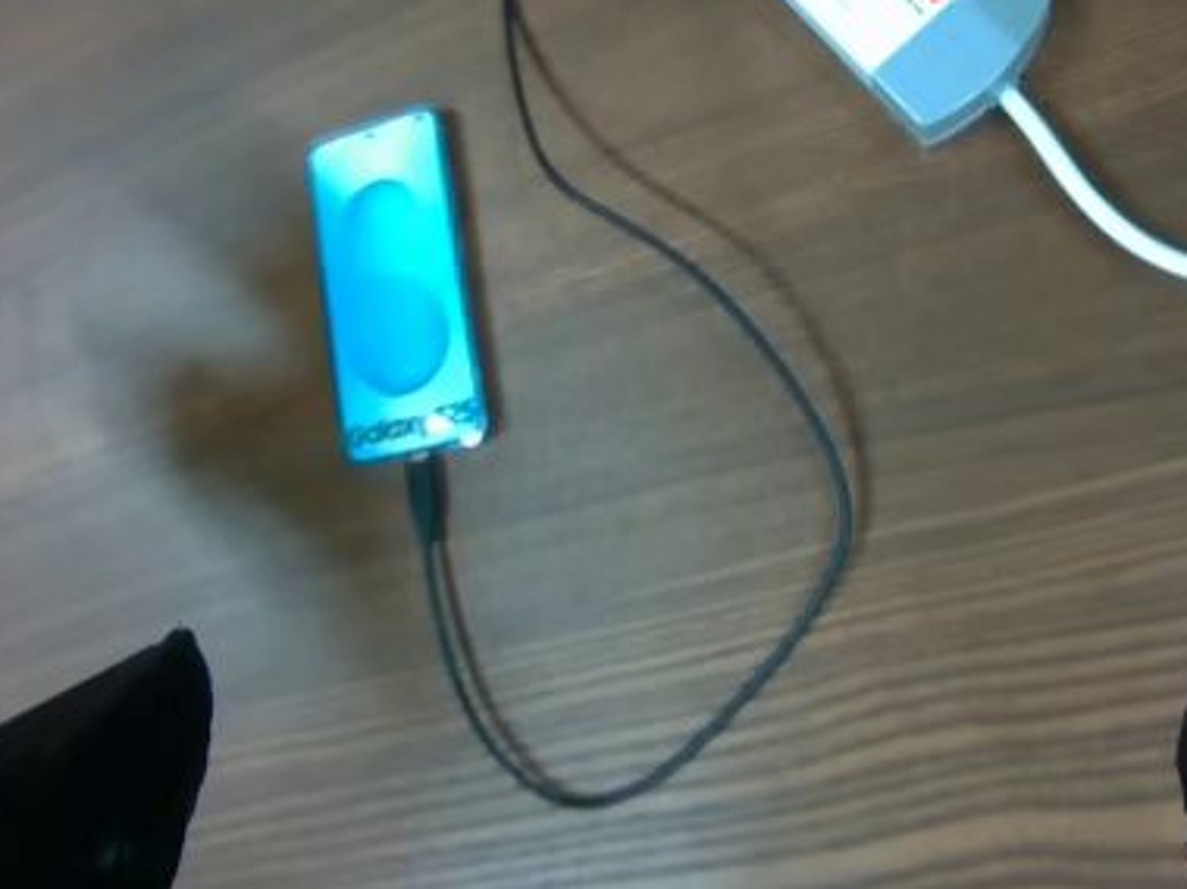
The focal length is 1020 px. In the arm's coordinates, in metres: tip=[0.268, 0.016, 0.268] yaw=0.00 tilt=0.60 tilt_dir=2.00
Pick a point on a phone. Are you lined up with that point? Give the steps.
Phone: at (380, 170)
Spot straight below the gripper: (915, 506)
Offset right in the picture ≈ -0.223 m
Offset up in the picture ≈ 0.139 m
Picture right, in the arm's axes = (cos(yaw), sin(yaw)) = (cos(0.00), sin(0.00)) = (1.000, 0.000)
Picture up, in the arm's axes = (-sin(yaw), cos(yaw)) = (0.000, 1.000)
Move = offset right × picture right + offset up × picture up = -0.223 × (1.000, 0.000) + 0.139 × (0.000, 1.000) = (-0.223, 0.139) m
New position = tip + move = (0.268, 0.016) + (-0.223, 0.139) = (0.045, 0.155) m
Length of the move = √((-0.223)² + 0.139²) = 0.263 m
Lined up (within 0.02 m)? 0.263 ≥ 0.02, so no
